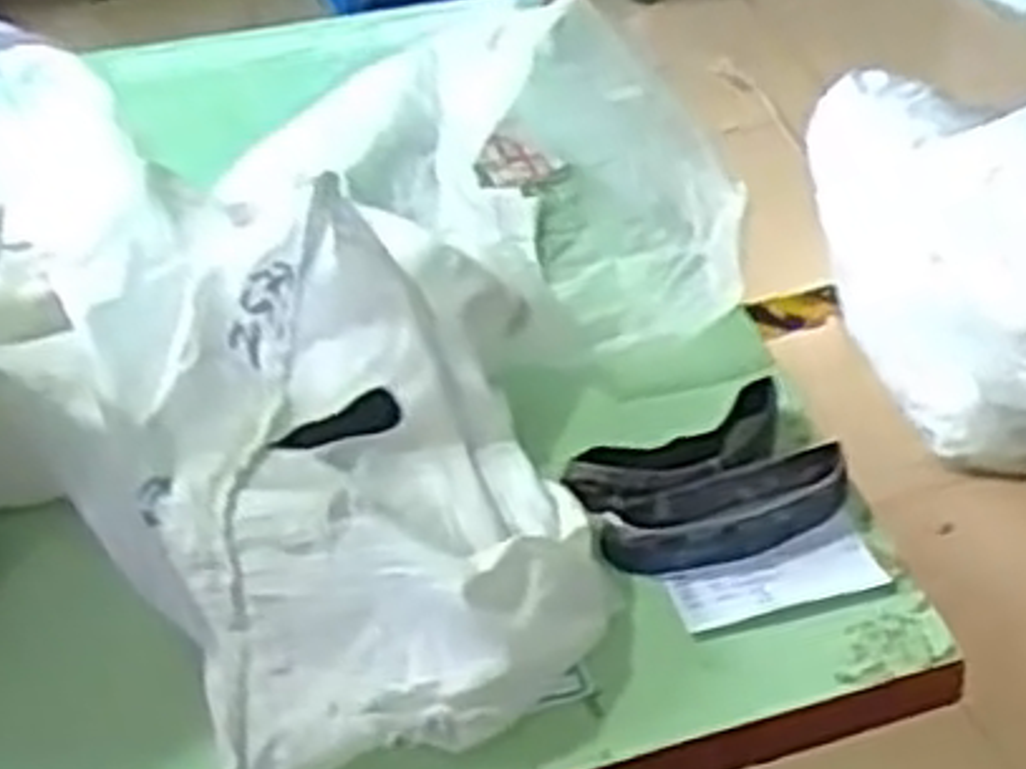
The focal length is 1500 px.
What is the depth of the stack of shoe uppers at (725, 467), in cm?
111.9
